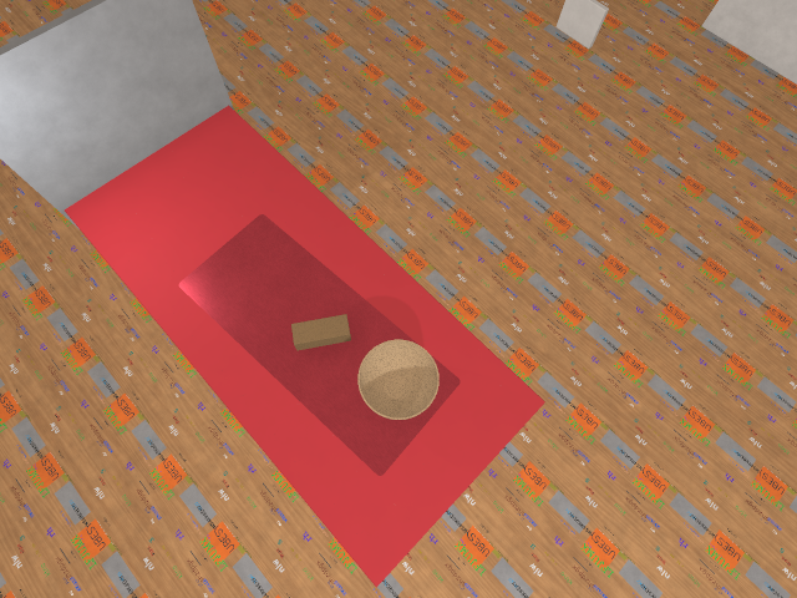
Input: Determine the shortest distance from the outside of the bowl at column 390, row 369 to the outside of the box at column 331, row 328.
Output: 67 mm
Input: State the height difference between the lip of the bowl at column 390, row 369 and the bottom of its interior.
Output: 64 mm
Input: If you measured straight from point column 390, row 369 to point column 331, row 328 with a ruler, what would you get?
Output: 168 mm
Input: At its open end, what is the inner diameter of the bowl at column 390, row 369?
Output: 173 mm
